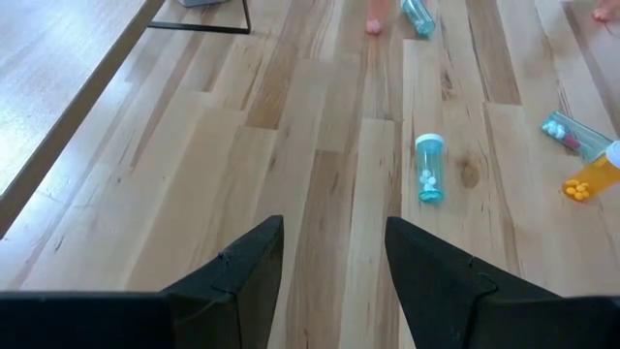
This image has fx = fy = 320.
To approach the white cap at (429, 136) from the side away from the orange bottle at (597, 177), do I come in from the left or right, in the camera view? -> left
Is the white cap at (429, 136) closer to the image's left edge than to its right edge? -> no
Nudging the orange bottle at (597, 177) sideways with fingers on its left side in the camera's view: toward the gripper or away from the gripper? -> away from the gripper
